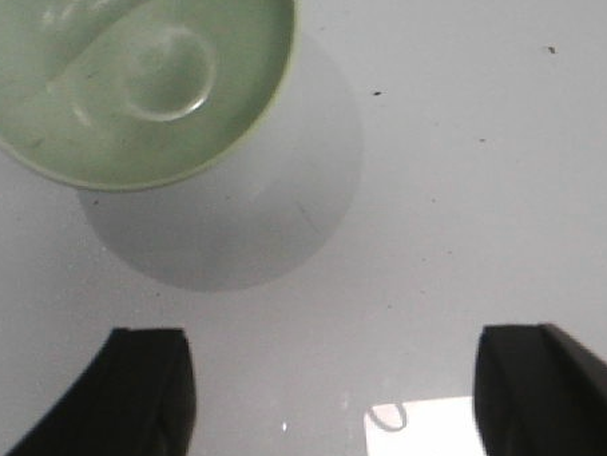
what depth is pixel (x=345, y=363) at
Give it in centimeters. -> around 30.1 cm
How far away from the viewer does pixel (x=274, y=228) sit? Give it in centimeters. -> around 30.8 cm
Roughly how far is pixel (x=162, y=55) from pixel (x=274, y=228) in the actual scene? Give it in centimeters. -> around 10.0 cm
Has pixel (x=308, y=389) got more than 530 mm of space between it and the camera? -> no
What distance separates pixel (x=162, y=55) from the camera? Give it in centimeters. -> around 31.8 cm
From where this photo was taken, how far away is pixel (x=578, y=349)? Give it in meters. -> around 0.099 m
